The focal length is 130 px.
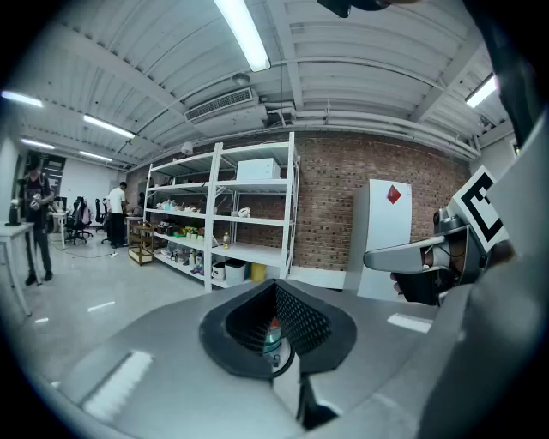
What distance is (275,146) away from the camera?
130.8 cm

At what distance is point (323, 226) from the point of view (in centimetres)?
179.5

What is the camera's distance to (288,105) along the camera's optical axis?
4.900 feet

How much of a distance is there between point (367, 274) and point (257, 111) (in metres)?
2.488

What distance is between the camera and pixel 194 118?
1.613m

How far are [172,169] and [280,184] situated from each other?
88.86 inches

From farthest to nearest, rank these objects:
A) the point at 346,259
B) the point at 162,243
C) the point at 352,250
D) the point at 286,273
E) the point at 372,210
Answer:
the point at 162,243 > the point at 346,259 > the point at 352,250 > the point at 286,273 > the point at 372,210

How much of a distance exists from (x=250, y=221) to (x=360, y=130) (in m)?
2.211

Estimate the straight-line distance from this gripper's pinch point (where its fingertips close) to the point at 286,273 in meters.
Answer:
1.361

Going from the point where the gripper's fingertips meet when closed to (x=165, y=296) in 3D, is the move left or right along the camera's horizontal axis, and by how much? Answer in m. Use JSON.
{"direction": "left", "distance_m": 1.340}

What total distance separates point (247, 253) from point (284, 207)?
875mm

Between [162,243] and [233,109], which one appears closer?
[233,109]

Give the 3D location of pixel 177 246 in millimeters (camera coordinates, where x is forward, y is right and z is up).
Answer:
(2108, -1862, -543)

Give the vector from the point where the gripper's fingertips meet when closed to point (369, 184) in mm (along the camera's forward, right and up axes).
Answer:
(1007, 949, 392)

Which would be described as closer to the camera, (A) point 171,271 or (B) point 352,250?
(B) point 352,250

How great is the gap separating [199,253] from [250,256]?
3.760ft

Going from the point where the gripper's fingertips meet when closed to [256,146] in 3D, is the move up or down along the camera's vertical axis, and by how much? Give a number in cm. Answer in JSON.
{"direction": "up", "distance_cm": 88.4}

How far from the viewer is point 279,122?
1.862 metres

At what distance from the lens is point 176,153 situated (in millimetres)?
2739

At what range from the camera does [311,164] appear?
1.853 meters

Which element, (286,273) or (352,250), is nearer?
(286,273)

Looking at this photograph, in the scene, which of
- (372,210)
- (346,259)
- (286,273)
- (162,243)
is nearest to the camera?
(372,210)

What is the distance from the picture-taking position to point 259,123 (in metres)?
1.809

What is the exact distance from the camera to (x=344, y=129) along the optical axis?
1.687 m

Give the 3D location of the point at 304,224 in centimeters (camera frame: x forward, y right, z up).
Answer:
(186.2, 44.5, -8.8)

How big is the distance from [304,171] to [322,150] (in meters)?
0.459

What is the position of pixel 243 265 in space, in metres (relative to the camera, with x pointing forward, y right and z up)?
(1.478, -0.376, -0.568)
